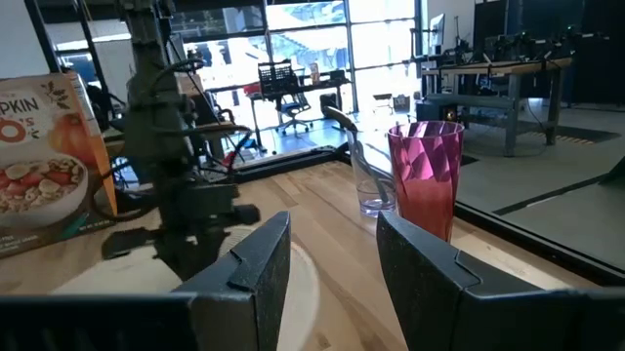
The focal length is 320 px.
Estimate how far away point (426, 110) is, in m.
3.631
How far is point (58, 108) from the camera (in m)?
0.541
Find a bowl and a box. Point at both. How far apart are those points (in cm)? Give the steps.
Bowl: pixel (42, 215), depth ≈ 56.7 cm
Box: pixel (55, 165), depth ≈ 55.8 cm
Gap in the image plane ≈ 9.6 cm
Depth gap = 56.7 - 55.8 = 0.9 cm
Distance = sqrt(gap in the image plane^2 + depth gap^2) = sqrt(9.6^2 + 0.9^2) = 9.6 cm
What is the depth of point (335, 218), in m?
0.531
